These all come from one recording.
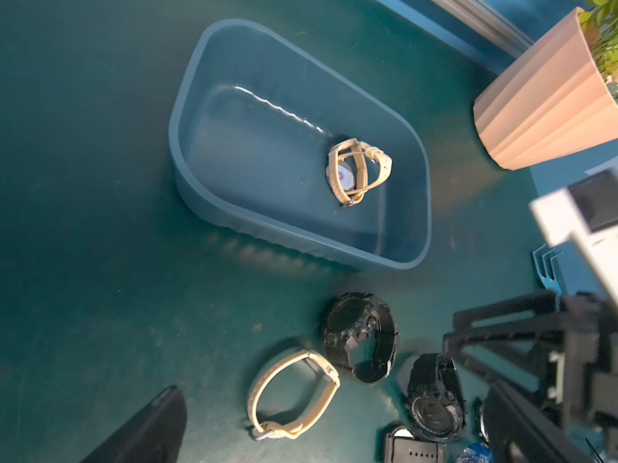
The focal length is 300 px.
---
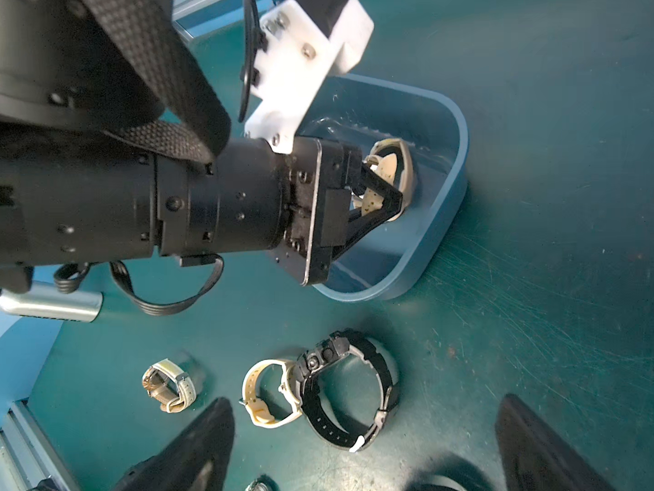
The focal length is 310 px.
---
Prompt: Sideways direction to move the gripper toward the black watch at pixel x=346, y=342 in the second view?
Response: left

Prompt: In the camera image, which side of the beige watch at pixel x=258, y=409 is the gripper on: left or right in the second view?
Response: right

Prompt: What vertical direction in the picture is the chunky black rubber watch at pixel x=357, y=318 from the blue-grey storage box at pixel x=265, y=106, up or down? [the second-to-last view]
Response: down

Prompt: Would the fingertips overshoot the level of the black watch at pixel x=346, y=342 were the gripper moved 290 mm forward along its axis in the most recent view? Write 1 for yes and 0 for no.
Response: 1

